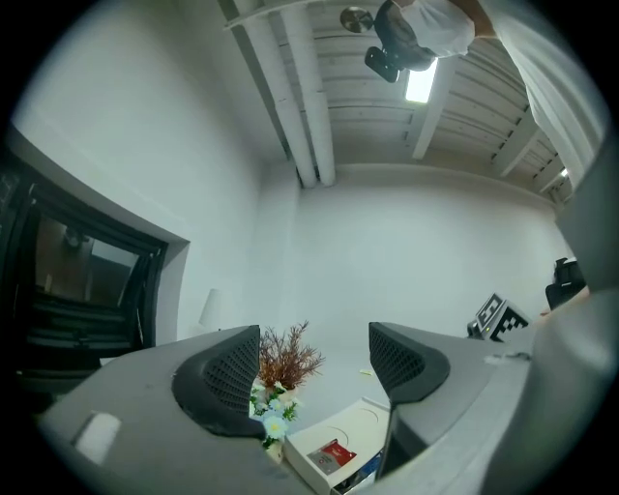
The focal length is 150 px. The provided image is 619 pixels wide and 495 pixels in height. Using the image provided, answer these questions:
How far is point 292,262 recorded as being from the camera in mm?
1309

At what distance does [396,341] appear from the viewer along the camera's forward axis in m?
0.060

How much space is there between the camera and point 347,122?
1.306m

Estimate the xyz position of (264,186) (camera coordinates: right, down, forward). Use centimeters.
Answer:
(-50.9, -68.3, 148.2)

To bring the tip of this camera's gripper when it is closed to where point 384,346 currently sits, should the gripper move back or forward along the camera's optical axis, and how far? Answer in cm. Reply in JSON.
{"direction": "back", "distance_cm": 4.0}

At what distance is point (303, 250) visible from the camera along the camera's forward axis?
1.404 metres

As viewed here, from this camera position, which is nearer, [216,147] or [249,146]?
[216,147]

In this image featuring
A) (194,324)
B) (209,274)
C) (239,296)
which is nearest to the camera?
(194,324)

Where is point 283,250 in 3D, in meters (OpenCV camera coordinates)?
(-0.231, 0.020, 1.216)

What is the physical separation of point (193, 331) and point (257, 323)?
50.3 centimetres

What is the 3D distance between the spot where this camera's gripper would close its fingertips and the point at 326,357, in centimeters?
85.7

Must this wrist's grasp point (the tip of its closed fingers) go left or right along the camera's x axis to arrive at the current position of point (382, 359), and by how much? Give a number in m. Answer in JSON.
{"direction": "right", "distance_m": 0.034}

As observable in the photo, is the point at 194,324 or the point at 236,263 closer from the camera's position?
the point at 194,324

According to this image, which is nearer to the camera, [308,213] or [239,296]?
[239,296]

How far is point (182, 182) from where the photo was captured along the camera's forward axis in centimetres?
61.3

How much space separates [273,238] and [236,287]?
51.7cm

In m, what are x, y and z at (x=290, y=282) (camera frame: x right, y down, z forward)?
(-0.179, 0.300, 1.243)

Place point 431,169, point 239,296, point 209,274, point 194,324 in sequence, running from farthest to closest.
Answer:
point 431,169
point 239,296
point 209,274
point 194,324

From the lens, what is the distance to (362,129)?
53.44 inches

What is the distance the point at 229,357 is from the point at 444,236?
5.924 feet

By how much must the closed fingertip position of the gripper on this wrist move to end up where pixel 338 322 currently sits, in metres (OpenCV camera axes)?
(0.221, 0.581, 1.051)

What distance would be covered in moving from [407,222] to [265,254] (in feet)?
4.582

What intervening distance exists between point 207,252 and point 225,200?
1.378 feet

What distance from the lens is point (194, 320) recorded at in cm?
66.3

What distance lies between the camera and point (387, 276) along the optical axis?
1200 mm

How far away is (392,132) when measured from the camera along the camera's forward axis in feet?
4.361

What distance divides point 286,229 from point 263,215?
308 mm
